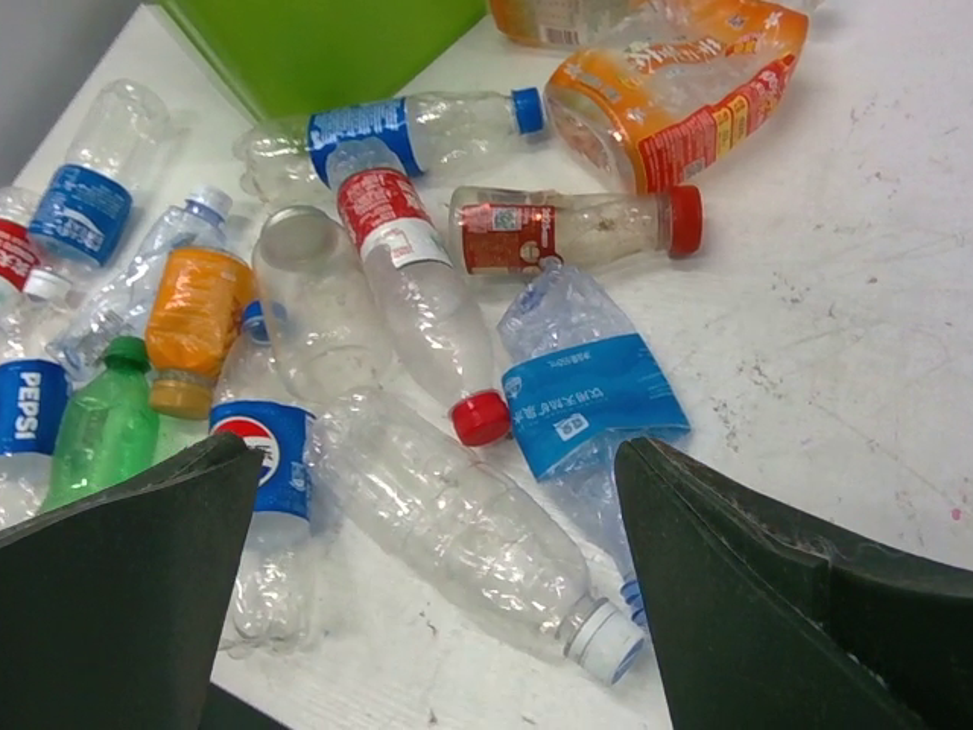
1. In the photo, do the fingertips sit to the right or to the left of the orange bottle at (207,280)?
Right.
2. Would the blue cap at (529,113) be to the left of the fingers in this picture? (Y/N)
N.
3. To put the blue cap at (529,113) at the orange bottle, which way in the frame must it move? Answer with up or down.
Down.
